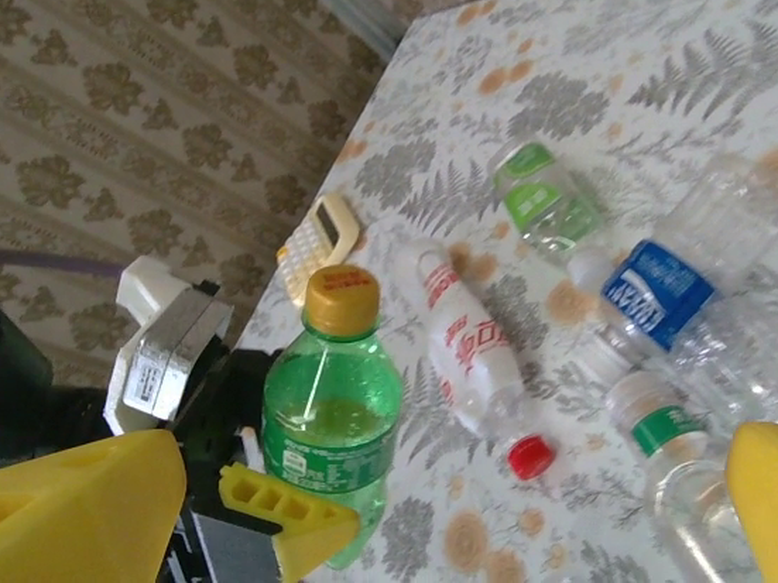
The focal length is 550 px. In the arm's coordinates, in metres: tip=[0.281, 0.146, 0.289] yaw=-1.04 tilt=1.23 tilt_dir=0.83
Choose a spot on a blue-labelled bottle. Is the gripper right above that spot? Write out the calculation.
Blue-labelled bottle: at (664, 294)
Spot straight below the gripper: right of the picture
Gap right in the picture: about -0.016 m
Gap up in the picture: about 0.149 m
Picture right, in the arm's axes = (cos(yaw), sin(yaw)) = (cos(-1.04), sin(-1.04)) = (0.506, -0.862)
Picture up, in the arm's axes = (-sin(yaw), cos(yaw)) = (0.862, 0.506)
Move = gap right * picture right + gap up * picture up = -0.016 * (0.506, -0.862) + 0.149 * (0.862, 0.506) = (0.120, 0.089) m
New position = tip + move = (0.281, 0.146) + (0.120, 0.089) = (0.401, 0.235) m
Distance to move = sqrt(0.120^2 + 0.089^2) = 0.149 m
Lined up (within 0.02 m)? 0.149 >= 0.02, so no
